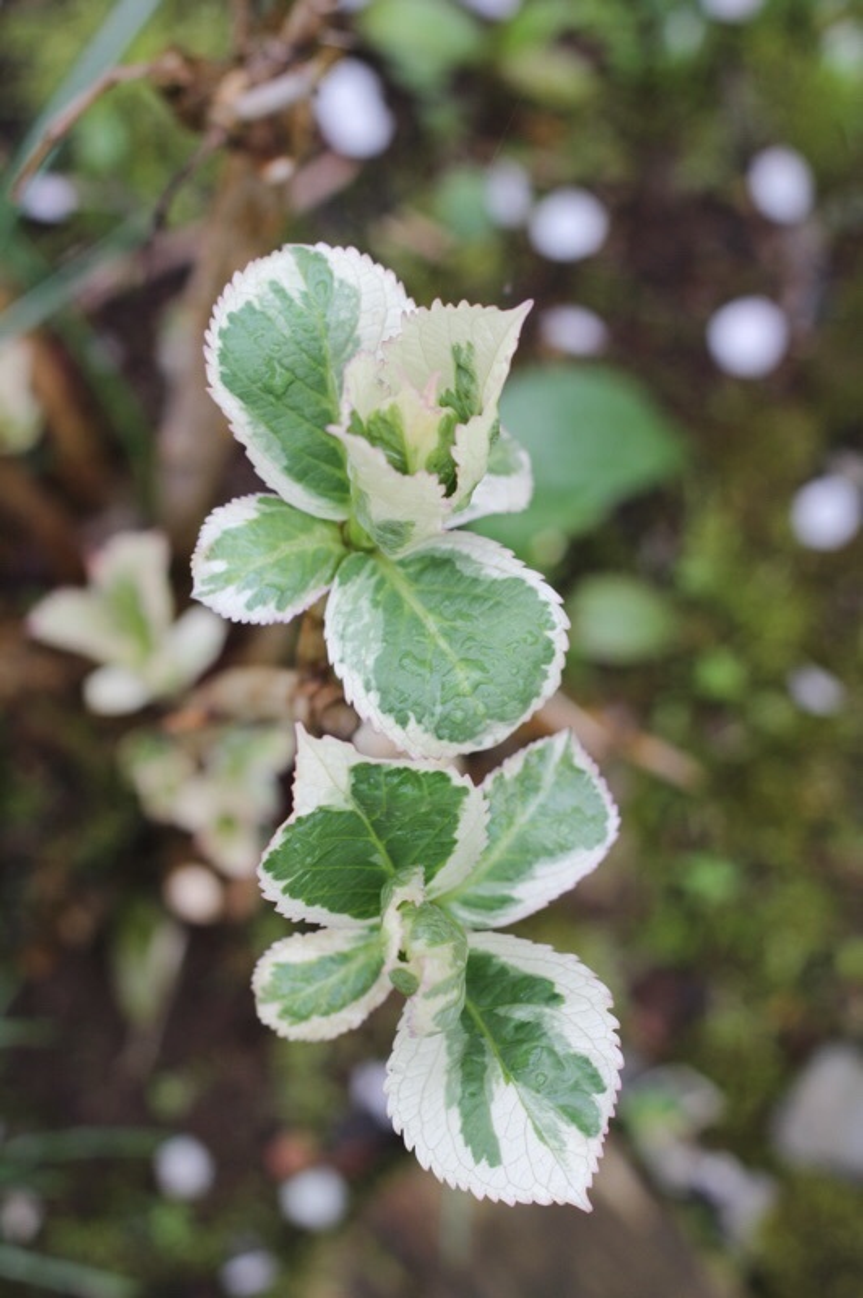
What's the distance between the variegated leaf near <513, 1076> and the variegated plant near <433, 693>? [centimetres] Digits only. 6.1
what is distance of point <260, 291> to the camera
[centimetres] Digits only. 27.9
What's the z-distance of point <497, 979> from the camera? [centimetres] Digits only. 29.0
camera to the variegated plant near <433, 693> distance pls
[centimetres] Digits only. 27.2
Estimate depth: point <502, 1037>. [centimetres] Digits only. 28.6
How far away does point <518, 975> sit from the point where this was shot? [centimetres] Digits only. 28.8
The variegated leaf near <513, 1076> is how far from the camera? [centimetres] Digits only. 28.3
Calculate the distance from point <502, 1037> to point <260, 291>. [centimetres] Digits only. 12.1
